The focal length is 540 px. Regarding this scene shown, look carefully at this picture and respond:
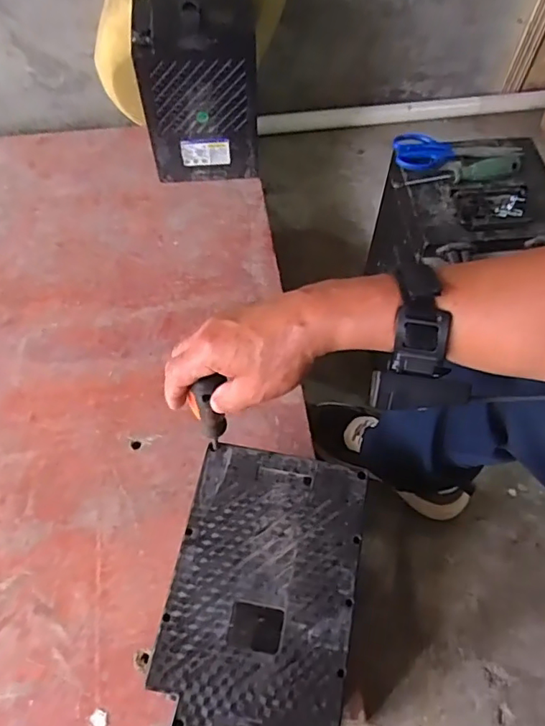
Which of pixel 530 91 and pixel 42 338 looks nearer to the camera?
pixel 42 338

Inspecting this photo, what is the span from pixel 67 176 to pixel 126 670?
31.14 inches

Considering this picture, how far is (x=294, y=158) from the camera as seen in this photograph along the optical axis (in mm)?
1130

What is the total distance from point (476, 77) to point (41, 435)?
1.142 meters

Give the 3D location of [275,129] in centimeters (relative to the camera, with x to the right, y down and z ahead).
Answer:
(0.8, -50.4, 117.6)

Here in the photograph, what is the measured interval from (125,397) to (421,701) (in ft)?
1.873

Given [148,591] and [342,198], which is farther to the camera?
[342,198]

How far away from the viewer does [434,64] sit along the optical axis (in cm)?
114.4

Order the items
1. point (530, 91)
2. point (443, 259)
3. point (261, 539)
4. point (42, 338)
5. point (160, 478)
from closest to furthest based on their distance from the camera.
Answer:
point (261, 539), point (443, 259), point (160, 478), point (42, 338), point (530, 91)

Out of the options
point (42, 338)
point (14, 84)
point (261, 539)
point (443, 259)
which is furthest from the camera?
point (14, 84)

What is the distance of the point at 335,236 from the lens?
1.065 m

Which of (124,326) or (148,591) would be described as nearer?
(148,591)

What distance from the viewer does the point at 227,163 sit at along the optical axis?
3.098 ft

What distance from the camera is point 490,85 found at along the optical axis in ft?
3.944

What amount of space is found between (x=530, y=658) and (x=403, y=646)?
0.175 metres

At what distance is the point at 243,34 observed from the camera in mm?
782

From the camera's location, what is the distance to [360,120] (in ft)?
3.873

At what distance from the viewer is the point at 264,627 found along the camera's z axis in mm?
507

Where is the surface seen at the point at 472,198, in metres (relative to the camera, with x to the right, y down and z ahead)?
(0.241, -0.198, 0.644)

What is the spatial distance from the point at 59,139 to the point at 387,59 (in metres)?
0.662

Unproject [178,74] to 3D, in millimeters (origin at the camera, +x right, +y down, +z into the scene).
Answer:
(-134, -414, 789)

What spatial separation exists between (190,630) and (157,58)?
722mm

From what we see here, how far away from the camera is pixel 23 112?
3.586 ft
